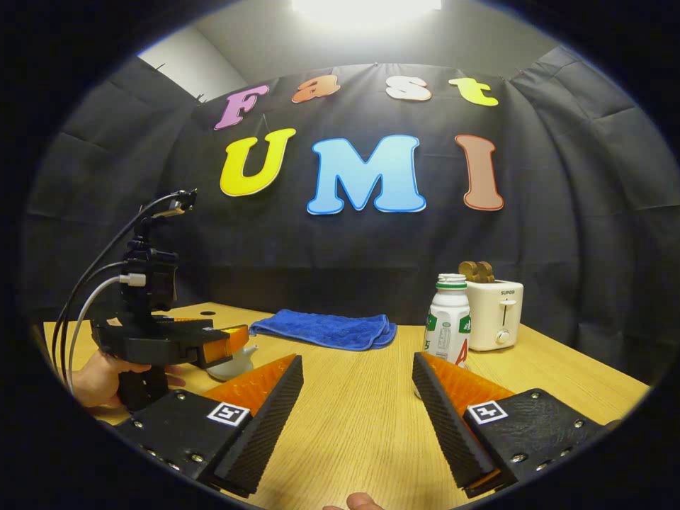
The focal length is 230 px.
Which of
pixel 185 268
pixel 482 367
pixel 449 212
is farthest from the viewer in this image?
pixel 185 268

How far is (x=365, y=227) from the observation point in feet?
2.067

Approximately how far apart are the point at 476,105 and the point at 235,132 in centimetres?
103.0

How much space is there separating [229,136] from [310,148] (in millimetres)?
475

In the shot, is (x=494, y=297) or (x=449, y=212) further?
(x=449, y=212)

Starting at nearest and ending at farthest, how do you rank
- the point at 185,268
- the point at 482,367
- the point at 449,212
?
1. the point at 482,367
2. the point at 449,212
3. the point at 185,268

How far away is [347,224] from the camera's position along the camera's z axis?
0.641 m

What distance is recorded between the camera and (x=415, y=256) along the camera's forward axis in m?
0.605

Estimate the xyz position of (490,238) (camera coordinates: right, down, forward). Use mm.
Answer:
(446, -60, 565)

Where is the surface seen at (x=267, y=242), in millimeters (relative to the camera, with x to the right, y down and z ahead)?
(-237, -46, 709)

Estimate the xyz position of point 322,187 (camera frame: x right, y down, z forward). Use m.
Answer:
(-0.055, -0.232, 0.656)

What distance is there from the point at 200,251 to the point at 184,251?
9.3 cm

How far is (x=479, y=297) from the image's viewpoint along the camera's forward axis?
0.376 metres

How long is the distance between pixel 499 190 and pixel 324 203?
1.831 feet

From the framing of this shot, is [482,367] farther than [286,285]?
No

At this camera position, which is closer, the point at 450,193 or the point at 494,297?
the point at 494,297

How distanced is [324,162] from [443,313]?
0.614 metres

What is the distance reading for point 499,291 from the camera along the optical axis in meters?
0.353

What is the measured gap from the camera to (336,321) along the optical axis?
1.909 ft

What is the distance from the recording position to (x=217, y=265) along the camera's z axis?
75.8cm

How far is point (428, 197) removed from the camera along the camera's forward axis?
59.7 centimetres

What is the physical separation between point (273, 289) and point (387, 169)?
55.2cm

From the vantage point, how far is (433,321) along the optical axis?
24.9 cm
